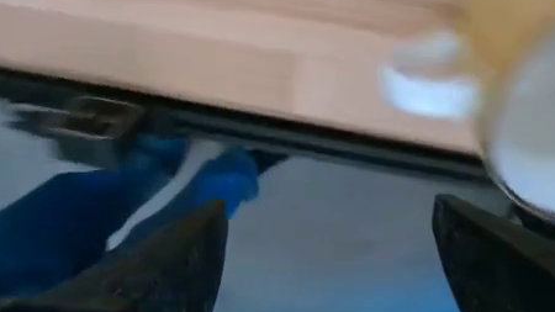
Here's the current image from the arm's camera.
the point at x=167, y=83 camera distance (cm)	29
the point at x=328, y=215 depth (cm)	97
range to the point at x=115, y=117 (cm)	27
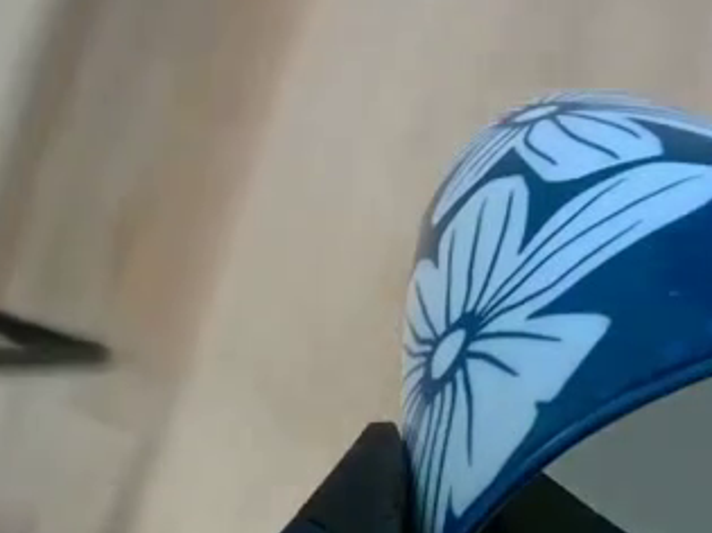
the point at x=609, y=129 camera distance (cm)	12
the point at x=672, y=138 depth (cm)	11
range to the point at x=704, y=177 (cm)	9
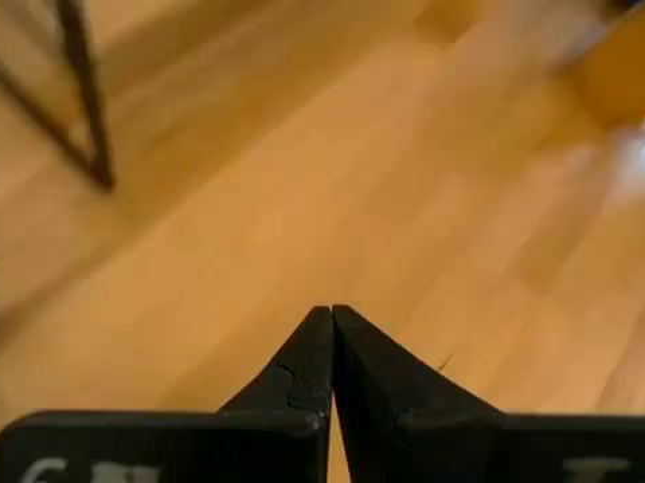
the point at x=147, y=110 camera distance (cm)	32
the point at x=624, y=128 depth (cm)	53
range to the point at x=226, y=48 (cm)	36
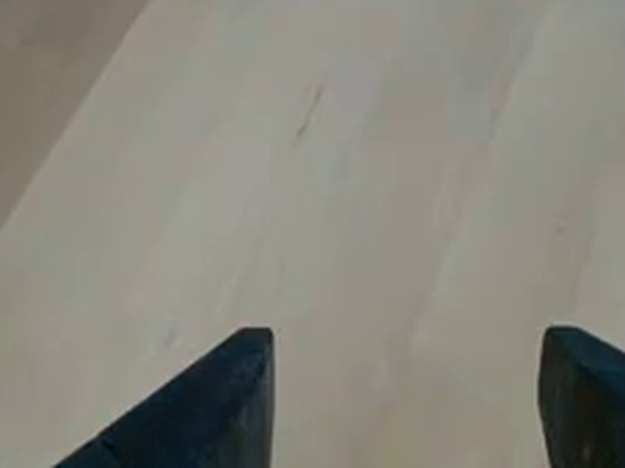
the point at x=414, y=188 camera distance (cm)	32
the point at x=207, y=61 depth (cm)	33
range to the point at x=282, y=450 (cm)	28
